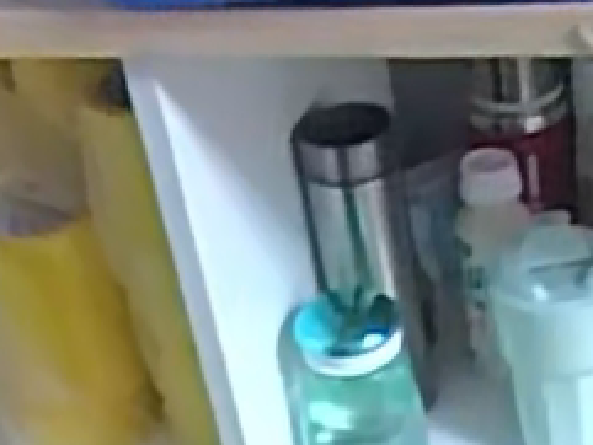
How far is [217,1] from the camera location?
71.7 cm

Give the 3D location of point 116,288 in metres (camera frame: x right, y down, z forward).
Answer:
(-0.114, 0.043, 0.983)

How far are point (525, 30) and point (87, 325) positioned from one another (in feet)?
1.47

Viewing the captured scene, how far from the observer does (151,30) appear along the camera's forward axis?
2.527ft

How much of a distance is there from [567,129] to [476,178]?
110 millimetres

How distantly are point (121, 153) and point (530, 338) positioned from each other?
27.1 centimetres

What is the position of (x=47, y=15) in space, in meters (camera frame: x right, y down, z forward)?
(-0.121, -0.101, 0.769)

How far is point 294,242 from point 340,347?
106 millimetres

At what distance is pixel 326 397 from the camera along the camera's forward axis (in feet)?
3.22

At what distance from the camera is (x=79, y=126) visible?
94.3cm

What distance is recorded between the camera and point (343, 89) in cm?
95.5

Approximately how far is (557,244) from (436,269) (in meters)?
0.22

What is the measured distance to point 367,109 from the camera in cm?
94.0

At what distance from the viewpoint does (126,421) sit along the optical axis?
1.07m

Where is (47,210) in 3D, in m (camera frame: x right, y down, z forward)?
(-0.151, -0.007, 0.955)

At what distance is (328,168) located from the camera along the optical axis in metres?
0.94

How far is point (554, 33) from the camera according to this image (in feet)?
2.24
